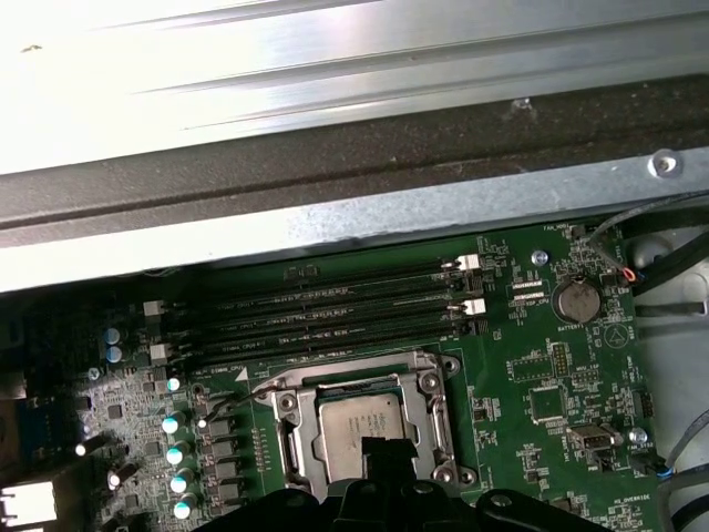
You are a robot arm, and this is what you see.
<question>Depth reading at the coin battery at (576, 300), in cm?</question>
<answer>21 cm</answer>
<question>Tell me the distance from the viewpoint to the point at (605, 354). In cm, please.</question>
<answer>22 cm</answer>
<question>the point at (617, 193) or the point at (666, 493) nearer to camera</question>
<answer>the point at (617, 193)</answer>
<question>I'd like the distance from the camera to the point at (245, 41). In cm, please.</question>
<answer>24 cm</answer>
<question>Looking at this photo, what's the depth of the point at (372, 390), in cm?</question>
<answer>21 cm</answer>
<question>What distance separates the point at (616, 52) from the camera, in cm?</question>
<answer>23 cm</answer>
<question>Would you say the point at (501, 259) lies more than 40 cm from where the camera is? Reply YES or NO.</question>
<answer>NO</answer>
